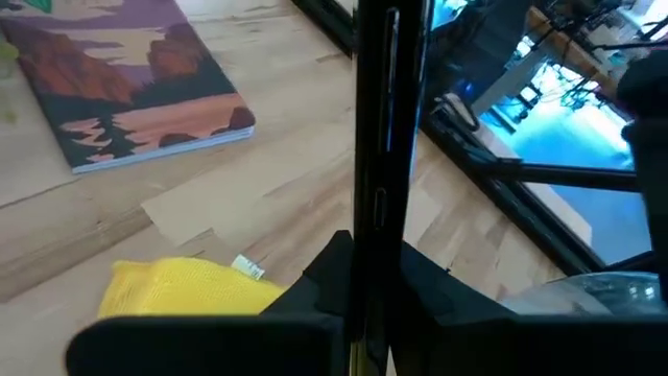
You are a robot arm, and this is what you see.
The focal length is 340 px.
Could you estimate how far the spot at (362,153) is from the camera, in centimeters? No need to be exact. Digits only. 7
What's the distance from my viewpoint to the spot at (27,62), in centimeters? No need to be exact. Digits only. 27
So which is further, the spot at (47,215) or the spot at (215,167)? spot at (215,167)
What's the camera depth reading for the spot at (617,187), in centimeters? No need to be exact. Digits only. 38
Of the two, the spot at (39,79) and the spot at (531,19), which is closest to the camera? spot at (39,79)
